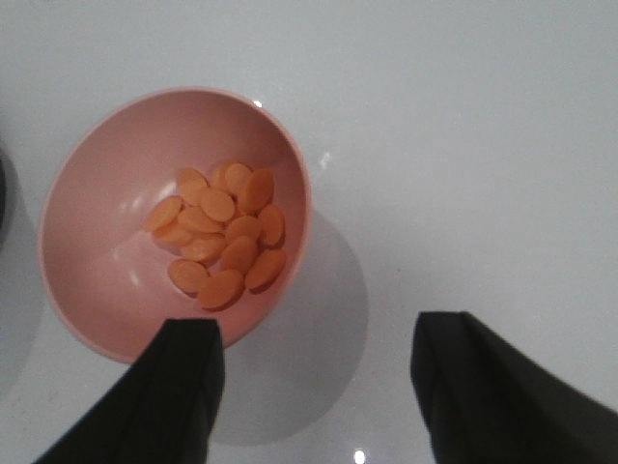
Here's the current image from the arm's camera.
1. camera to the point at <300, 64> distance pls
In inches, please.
Somewhere near 12.2 inches.
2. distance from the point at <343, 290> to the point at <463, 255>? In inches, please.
The distance is about 2.7 inches.
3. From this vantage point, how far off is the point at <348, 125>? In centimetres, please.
It's 29.1 centimetres away.
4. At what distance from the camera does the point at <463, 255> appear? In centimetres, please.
About 25.9 centimetres.
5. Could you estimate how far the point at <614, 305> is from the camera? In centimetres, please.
The depth is 24.1 centimetres.
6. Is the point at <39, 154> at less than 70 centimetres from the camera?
yep
